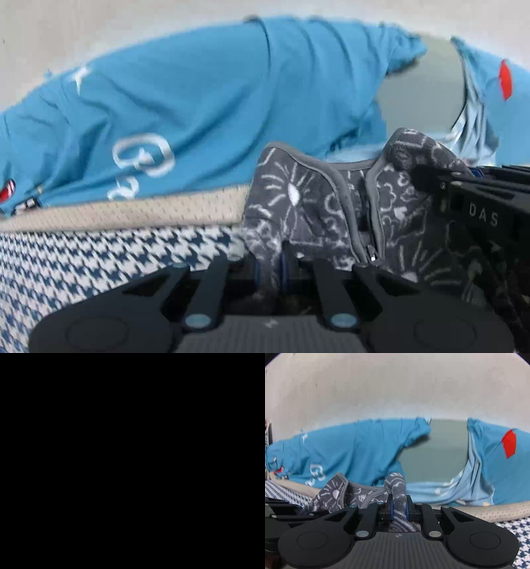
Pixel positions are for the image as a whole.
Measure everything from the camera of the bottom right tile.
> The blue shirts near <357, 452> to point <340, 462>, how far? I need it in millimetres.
Roughly 57 mm.
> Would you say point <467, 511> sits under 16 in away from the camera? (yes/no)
Yes
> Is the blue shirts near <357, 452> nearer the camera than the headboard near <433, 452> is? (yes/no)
No
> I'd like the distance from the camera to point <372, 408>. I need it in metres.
I'd say 0.302 m.
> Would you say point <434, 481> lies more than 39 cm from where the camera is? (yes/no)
No
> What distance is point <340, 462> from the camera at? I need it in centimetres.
It's roughly 27.1 cm from the lens.
